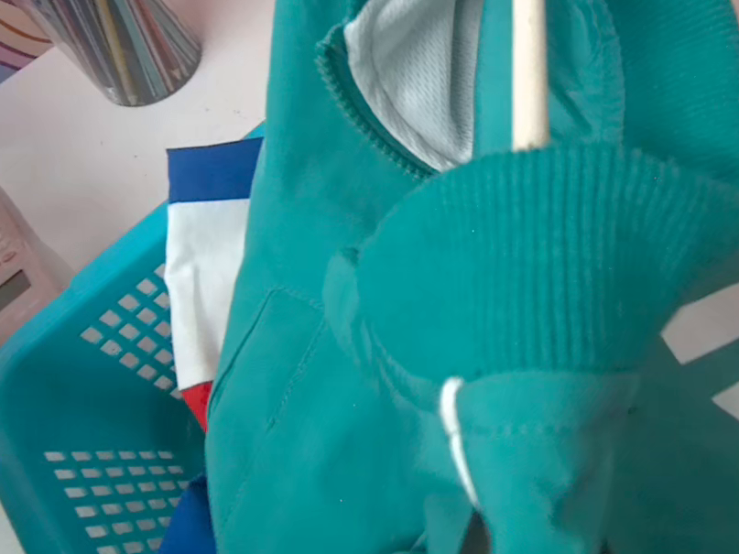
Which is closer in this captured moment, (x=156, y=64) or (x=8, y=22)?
(x=156, y=64)

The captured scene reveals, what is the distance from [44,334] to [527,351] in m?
0.324

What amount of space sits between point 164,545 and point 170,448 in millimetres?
103

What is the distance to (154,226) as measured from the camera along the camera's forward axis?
352 mm

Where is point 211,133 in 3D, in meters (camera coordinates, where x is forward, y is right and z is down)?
(0.516, -0.117, -0.108)

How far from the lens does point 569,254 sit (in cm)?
7.2

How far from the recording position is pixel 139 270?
0.354 meters

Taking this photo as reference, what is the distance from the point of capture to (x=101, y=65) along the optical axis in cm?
51.4

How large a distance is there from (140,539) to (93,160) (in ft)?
0.999

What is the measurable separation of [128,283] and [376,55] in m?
0.239

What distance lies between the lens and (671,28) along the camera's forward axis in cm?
10.3

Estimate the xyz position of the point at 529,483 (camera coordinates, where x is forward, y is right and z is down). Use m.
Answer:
(0.072, 0.019, 0.022)

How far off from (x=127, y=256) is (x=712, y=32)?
0.309 meters

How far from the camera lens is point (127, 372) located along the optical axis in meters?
0.381

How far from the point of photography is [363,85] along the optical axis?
0.505 feet

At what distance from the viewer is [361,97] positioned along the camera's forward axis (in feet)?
0.513

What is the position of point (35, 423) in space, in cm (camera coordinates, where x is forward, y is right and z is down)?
(34.6, -14.6, 5.8)

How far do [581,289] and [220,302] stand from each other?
0.256m

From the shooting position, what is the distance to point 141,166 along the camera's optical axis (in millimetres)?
522
